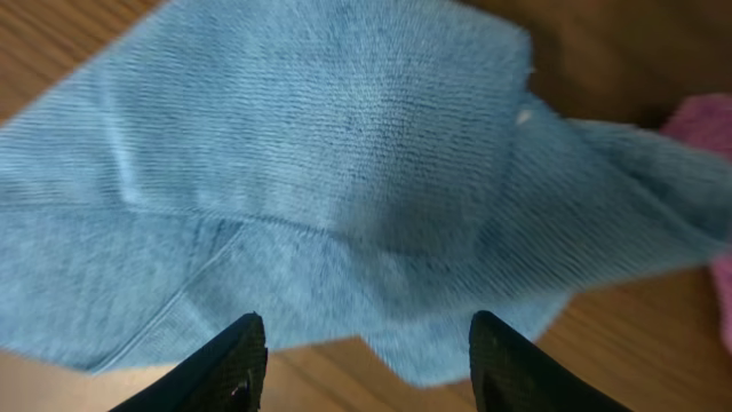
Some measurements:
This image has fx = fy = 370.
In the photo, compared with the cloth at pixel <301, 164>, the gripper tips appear lower.
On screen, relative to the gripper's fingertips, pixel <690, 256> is higher.
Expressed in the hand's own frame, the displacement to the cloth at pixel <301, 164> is 26 millimetres to the left, 23 millimetres up and 74 millimetres forward.
